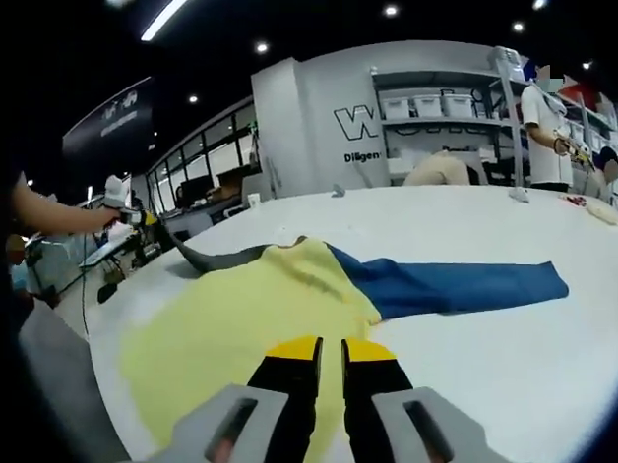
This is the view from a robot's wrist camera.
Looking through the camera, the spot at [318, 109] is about 252.3 centimeters away.
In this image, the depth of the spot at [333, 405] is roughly 12.1 centimeters.
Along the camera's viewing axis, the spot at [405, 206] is 61.5 centimeters out.
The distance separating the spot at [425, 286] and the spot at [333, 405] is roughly 18.0 centimeters.
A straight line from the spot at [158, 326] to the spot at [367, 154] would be 272.1 centimeters long.
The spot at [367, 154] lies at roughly 250.0 centimeters from the camera.
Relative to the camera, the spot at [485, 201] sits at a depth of 52.4 centimeters.
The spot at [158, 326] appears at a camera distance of 25.3 centimeters.
